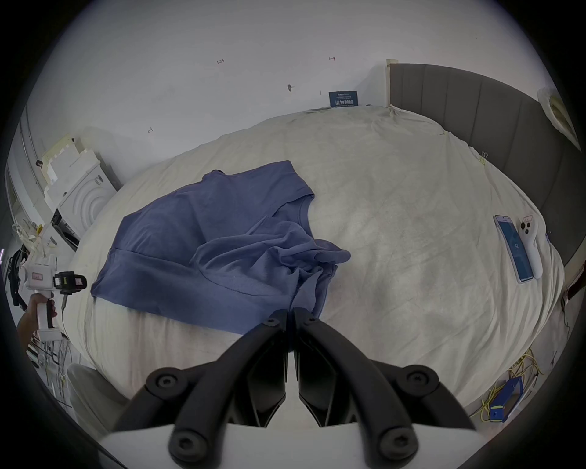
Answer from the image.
Operator: How far is it from point [332, 312] over to point [322, 162] in inches?
Robot: 13.1
Operator: I need the depth offset of point [322, 162] relative to point [331, 342], please. (Unit: inches)
Robot: 12.7
Operator: Tell me how far into the scene point [435, 230] sits, measured from the camera. (Unit: inches)
Robot: 8.6
